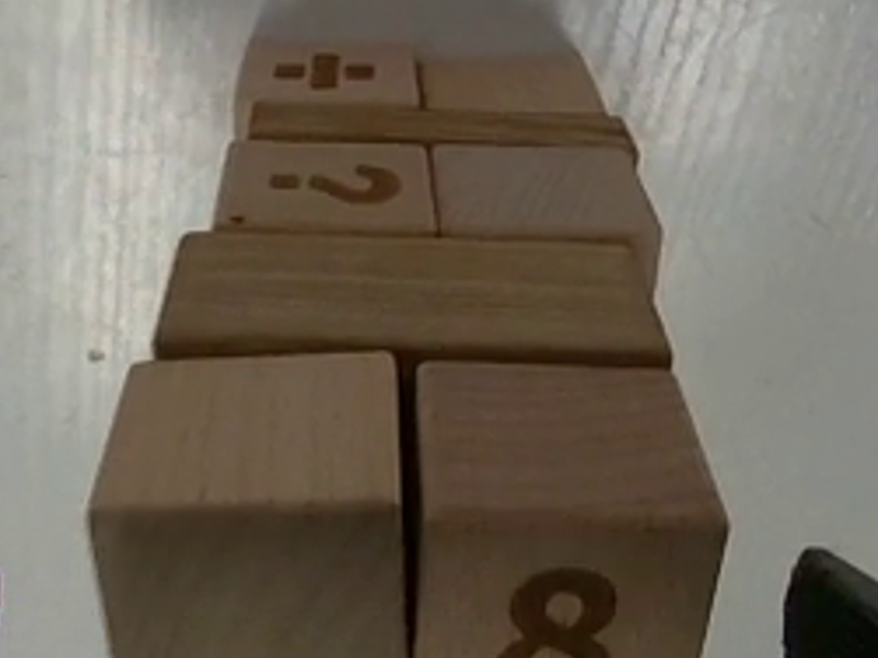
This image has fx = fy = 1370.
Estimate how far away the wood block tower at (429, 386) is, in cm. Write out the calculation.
Physical span: about 5.9 cm
Endpoints: (127, 386), (676, 386)
Span in pixels = 676 - 127 = 549 px
Distance = focal length * physical span / span in pixels = 1370 * 5.9 / 549 = 14.7 cm
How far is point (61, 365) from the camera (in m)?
0.27
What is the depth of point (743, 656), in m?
0.32
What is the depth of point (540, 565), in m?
0.13
